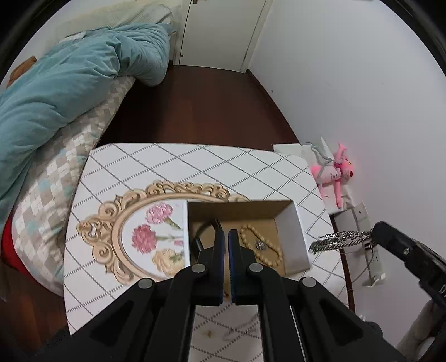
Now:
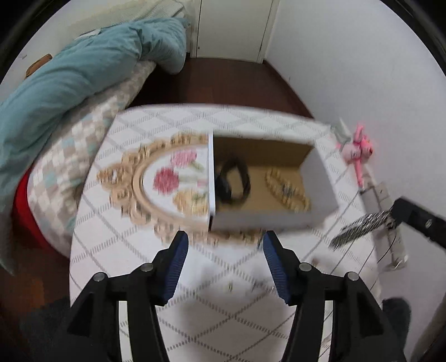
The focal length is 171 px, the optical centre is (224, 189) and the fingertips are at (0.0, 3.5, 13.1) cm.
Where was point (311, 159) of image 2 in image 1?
[287, 213]
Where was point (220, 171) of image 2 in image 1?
[196, 231]
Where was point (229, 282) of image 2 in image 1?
[208, 329]
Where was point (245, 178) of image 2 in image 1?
[220, 236]
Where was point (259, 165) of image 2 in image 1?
[234, 219]
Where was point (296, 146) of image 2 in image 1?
[272, 202]
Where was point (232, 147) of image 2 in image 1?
[207, 208]
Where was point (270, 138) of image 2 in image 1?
[246, 200]
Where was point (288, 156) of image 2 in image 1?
[264, 210]
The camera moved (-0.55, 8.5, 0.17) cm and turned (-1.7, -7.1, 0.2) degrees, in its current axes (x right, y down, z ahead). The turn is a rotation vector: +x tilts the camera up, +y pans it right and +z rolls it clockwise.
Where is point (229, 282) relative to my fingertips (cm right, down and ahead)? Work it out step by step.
Match in image 1: (208, 329)
Lens distortion: too large to triangulate
Depth by eye ~ 20.0 cm
Right of the camera ~ 0.6 cm
Down from the camera ~ 12.2 cm
Offset = (right, down, depth) - fingertips = (0.6, 12.2, 20.0) - (0.0, 3.5, 13.1) = (0.6, 8.7, 6.9) cm
Between the fingers? no
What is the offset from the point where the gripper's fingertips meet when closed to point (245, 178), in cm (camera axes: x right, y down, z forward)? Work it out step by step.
Match in image 1: (220, 236)
Lens distortion: small
With the camera's turn undone = (220, 236) rotated by (1.7, 7.1, -0.2) degrees = (241, 231)
Parallax in y = 231 - 178 = 53 px
Pixels from centre = 231 - 189 = 42 px
Depth = (focal length * move down - pixels from centre * move ahead) / parallax = (171 * 8.5 - 42 * 0.17) / 53 = (1453.5 - 7.14) / 53 = 1446.36 / 53 = 27.3 cm
Right of the camera = (x - centre x) * depth / focal length = (245 - 224) * 27.3 / 171 = 3.4 cm
Down from the camera = (y - centre y) * depth / focal length = (178 - 189) * 27.3 / 171 = -1.8 cm
Offset = (right, down, depth) - fingertips = (3.4, -1.8, 27.3) - (0.0, 3.5, 13.1) = (3.4, -5.3, 14.2) cm
Between the fingers? no
